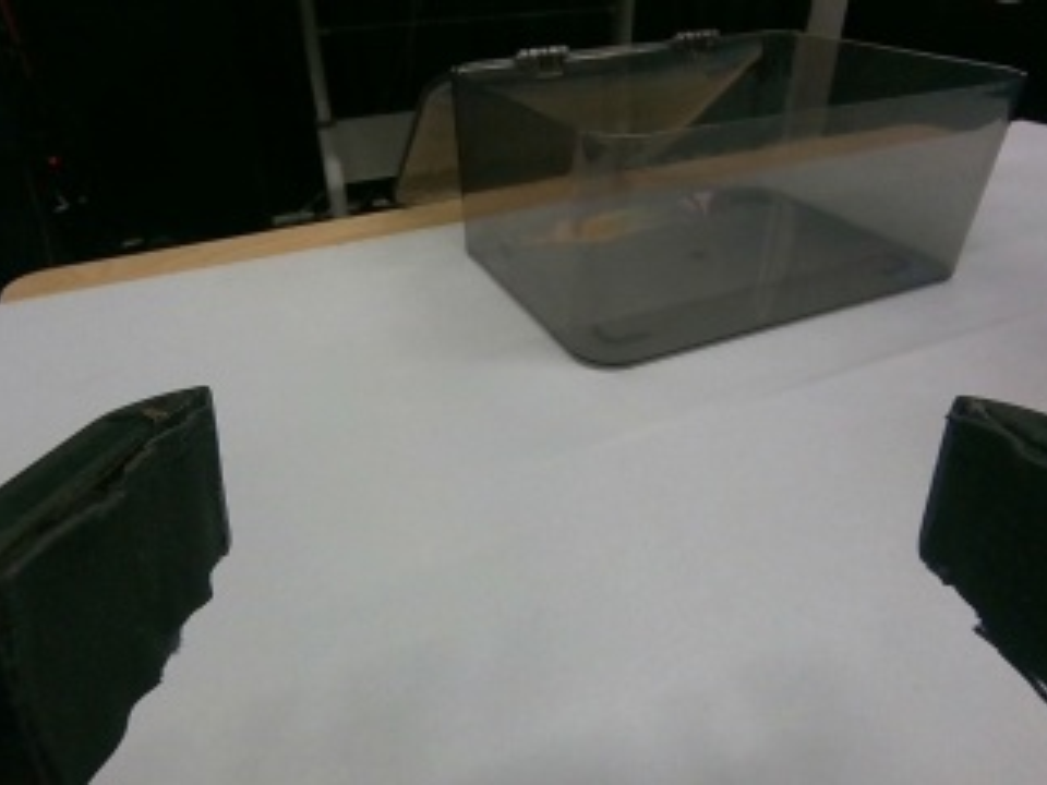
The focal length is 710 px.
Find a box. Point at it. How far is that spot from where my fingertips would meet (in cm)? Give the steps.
Where the fingertips would meet: pixel (567, 440), depth ≈ 11.4 cm
Box: pixel (731, 197), depth ≈ 28.2 cm
Forward = object depth − fingertip depth = 28.2 − 11.4 = 16.8 cm
Right of the fingertips ≈ 7.9 cm
Down from the fingertips ≈ -8.5 cm
Distance = √(forward² + right² + down²) = √(16.8² + 7.9² + (-8.5)²) = 20.4 cm
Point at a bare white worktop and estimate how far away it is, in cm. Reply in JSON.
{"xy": [469, 541], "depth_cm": 22.8}
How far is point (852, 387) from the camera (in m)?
0.292
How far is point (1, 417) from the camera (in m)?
0.294
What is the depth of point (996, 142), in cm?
32.9
